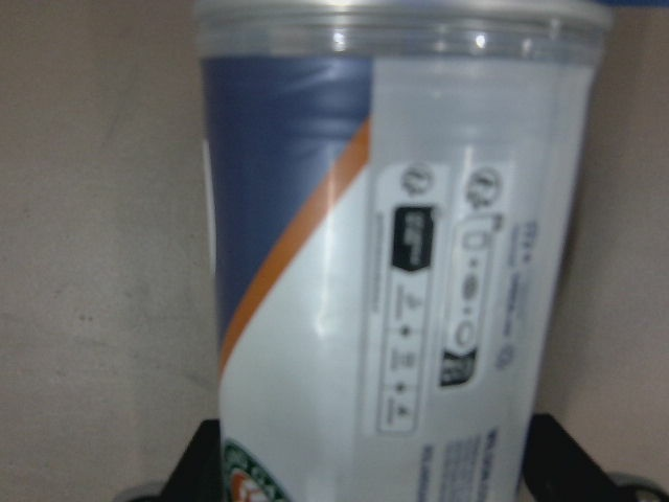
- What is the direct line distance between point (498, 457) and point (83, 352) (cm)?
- Approximately 13.8 centimeters
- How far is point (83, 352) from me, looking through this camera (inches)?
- Approximately 6.6 inches
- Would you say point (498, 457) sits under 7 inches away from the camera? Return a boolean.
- True
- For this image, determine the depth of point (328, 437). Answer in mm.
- Approximately 90 millimeters
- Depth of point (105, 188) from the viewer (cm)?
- Approximately 14.9 centimeters
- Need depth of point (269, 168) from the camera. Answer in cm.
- Approximately 8.0 centimeters
